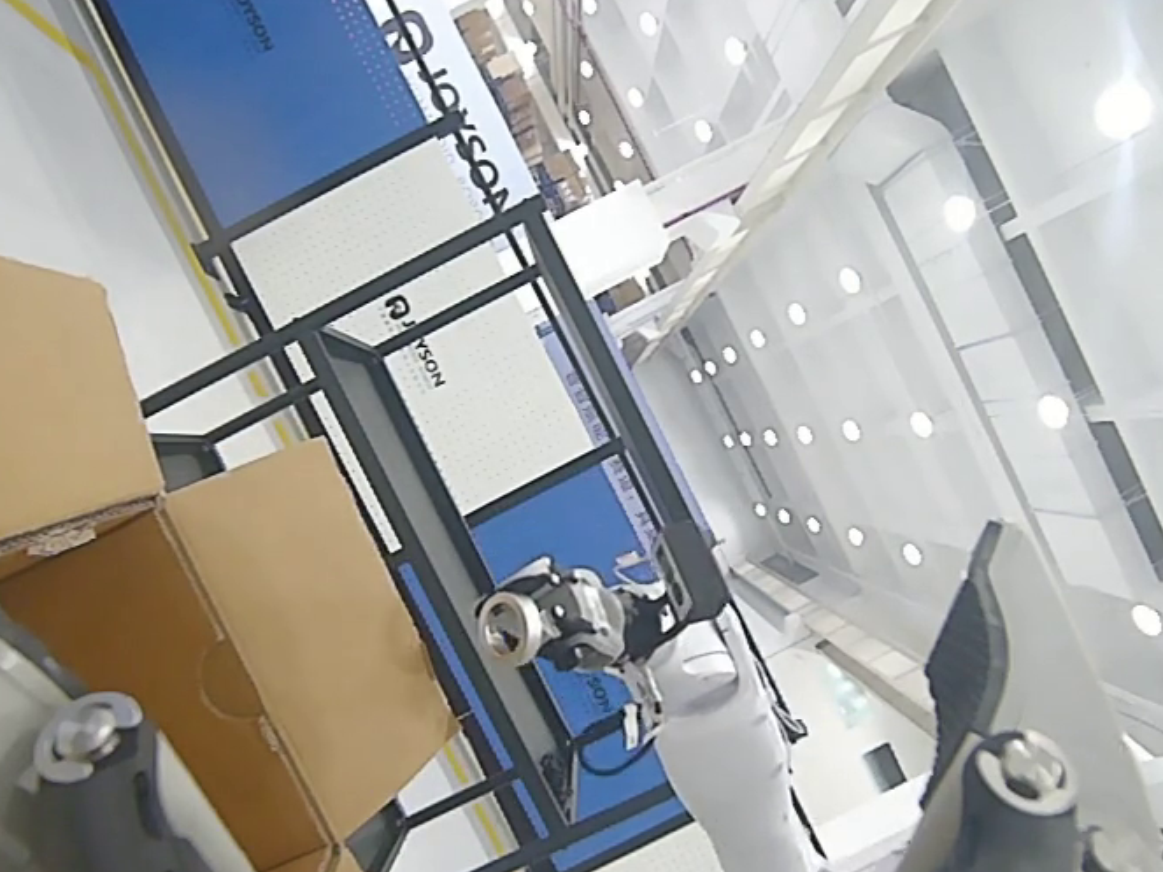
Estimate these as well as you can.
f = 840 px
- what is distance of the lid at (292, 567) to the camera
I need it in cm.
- The lid at (292, 567) sits about 51.6 cm away.
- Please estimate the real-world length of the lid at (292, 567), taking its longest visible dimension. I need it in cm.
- Around 22.5 cm long.
